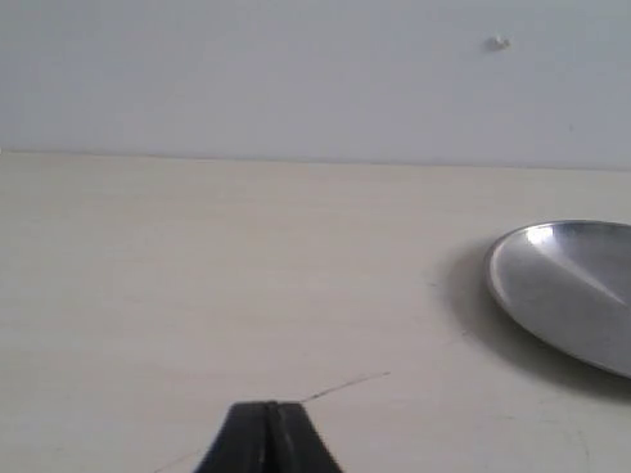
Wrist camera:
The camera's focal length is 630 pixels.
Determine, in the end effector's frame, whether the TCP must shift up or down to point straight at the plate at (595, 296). Down.
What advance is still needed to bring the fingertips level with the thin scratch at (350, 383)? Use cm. Roughly 24.4 cm.
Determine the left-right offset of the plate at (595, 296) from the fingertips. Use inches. Right 9.4 in.
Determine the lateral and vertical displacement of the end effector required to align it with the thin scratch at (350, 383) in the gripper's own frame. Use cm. Right 5.1 cm, down 12.6 cm.
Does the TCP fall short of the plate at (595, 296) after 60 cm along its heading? No.
